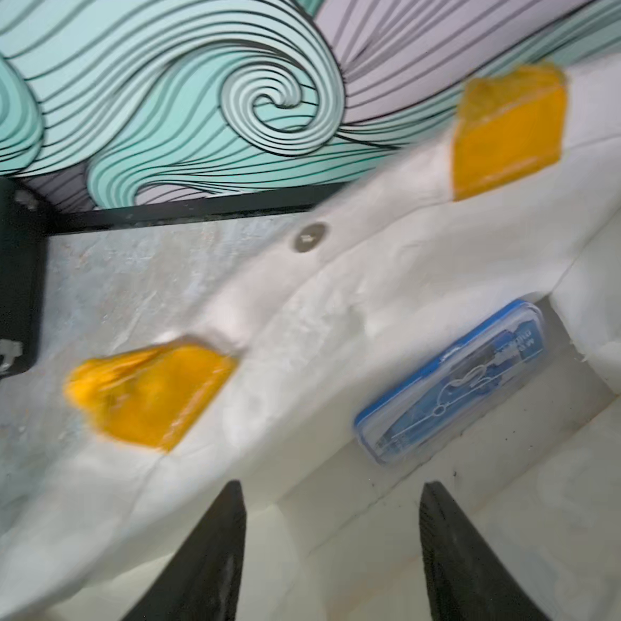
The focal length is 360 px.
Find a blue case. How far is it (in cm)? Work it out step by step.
Position in the image: (491, 359)
Endpoints: (369, 451), (543, 323)
Apparent size = sqrt((543 - 369)**2 + (451 - 323)**2) = 216 px
True size ~ 15.1 cm
Distance from the camera = focal length * true size / apparent size = 360 * 15.1 / 216 = 25.2 cm
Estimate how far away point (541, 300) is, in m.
0.276
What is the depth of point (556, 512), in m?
0.202
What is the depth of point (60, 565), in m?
0.107
